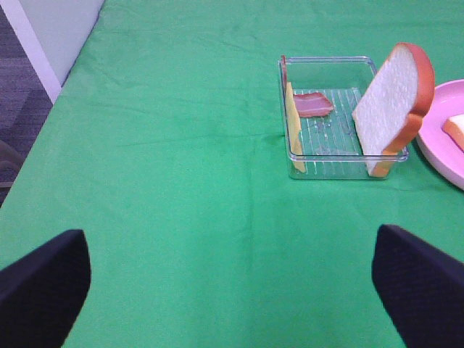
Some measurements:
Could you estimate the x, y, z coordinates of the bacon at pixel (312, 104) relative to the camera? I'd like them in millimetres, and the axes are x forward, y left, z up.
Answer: (517, -118, 77)
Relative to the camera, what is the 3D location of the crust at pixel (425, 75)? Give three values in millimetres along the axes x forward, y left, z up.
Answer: (358, -194, 82)
